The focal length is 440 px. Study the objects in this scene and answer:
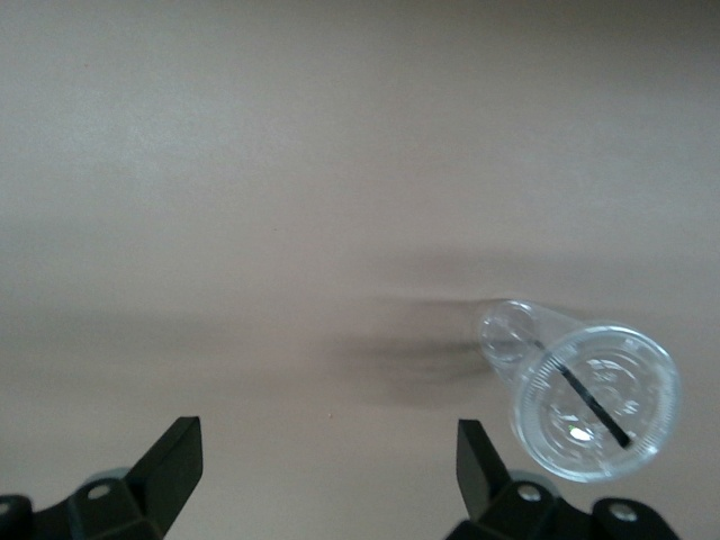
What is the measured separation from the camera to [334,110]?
0.354 m

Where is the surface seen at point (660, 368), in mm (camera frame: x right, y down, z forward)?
(178, 58, 258)

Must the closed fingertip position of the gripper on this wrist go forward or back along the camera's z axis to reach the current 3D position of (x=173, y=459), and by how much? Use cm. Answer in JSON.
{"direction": "back", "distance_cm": 3.6}

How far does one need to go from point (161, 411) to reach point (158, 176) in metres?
0.210

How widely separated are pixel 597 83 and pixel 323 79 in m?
0.227

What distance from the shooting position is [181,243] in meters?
0.368

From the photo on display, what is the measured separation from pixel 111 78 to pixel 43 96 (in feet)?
0.186

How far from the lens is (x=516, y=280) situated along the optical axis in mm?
385

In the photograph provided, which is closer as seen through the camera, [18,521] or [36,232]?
[18,521]

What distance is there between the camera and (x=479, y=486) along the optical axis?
11.8 cm

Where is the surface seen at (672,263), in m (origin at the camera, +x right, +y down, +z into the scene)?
(0.278, -0.007, 0.388)

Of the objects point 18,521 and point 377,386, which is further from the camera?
point 377,386

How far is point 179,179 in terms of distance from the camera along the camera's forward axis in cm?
35.9

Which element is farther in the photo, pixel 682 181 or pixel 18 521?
pixel 682 181

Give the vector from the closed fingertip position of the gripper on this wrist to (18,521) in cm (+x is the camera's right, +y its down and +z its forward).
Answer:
(-6.6, -0.4, -6.7)

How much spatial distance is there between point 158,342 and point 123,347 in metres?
0.031

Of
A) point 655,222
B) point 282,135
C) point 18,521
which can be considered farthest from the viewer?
point 655,222

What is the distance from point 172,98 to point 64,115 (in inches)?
3.46

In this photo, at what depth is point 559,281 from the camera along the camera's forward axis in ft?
1.269

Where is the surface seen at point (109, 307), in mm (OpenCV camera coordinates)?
(-220, 31, 375)

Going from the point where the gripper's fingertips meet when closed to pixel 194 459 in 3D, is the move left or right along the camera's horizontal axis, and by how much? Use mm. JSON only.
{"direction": "left", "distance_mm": 45}

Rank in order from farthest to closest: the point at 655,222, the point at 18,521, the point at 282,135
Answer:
the point at 655,222 > the point at 282,135 > the point at 18,521

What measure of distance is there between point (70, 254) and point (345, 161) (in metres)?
0.247

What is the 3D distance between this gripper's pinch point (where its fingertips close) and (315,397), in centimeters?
24.2

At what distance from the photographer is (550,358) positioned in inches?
9.78

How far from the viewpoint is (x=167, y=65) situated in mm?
343

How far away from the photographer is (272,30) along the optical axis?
1.121 ft
